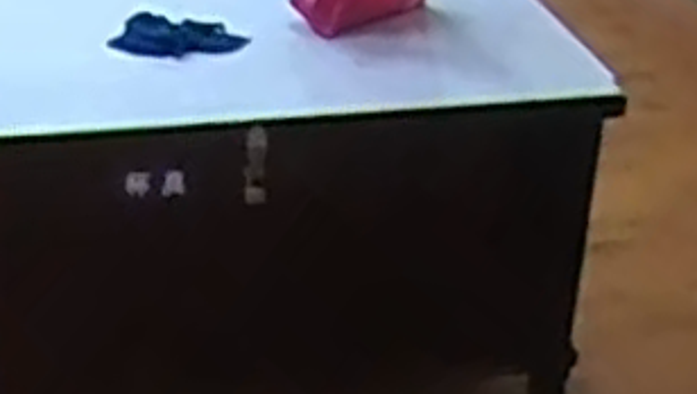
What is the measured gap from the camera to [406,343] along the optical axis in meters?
1.783

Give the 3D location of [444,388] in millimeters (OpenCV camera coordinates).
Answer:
(125, 249, 1840)

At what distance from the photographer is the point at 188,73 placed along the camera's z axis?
67.91 inches

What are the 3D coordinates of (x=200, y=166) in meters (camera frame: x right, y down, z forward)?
(-0.168, -0.035, 1.584)

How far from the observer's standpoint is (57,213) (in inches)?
62.72

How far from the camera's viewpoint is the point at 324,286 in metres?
1.713

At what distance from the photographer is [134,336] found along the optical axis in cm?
169.4

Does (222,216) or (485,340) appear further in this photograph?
(485,340)

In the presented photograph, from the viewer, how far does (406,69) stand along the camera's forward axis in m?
1.732

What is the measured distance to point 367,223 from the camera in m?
1.655

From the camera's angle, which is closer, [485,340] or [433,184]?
[433,184]

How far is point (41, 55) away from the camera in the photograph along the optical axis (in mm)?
1738

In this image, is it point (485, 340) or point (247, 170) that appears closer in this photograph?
point (247, 170)

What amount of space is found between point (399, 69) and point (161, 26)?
30.5 cm

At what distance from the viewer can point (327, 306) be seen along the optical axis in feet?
5.680

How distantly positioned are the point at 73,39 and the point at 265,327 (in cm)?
43.2

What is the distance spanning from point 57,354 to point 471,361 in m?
0.526

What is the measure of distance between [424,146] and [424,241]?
0.161 meters

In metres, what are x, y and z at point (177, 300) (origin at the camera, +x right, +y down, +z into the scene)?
(-0.206, 0.124, 1.686)

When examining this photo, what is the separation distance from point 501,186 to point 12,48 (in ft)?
2.073

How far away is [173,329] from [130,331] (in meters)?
0.052
